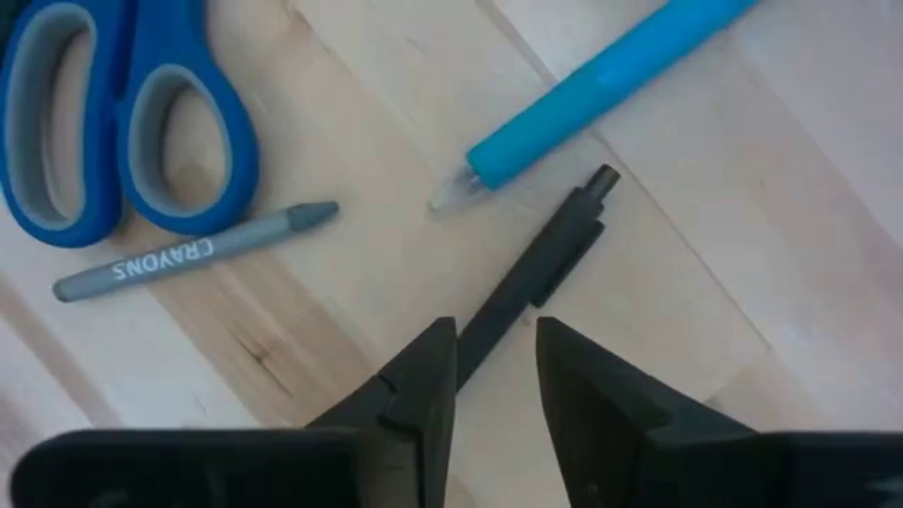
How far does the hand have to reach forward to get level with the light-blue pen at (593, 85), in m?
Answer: 0.030 m more.
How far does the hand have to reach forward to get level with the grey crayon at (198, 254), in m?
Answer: 0.028 m more.
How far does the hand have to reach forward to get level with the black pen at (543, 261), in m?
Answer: 0.022 m more.
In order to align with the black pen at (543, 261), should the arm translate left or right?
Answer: I'm going with right.
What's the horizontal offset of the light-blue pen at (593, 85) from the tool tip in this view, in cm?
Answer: Looks like 2.6 cm right.
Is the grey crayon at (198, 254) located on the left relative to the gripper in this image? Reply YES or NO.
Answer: YES
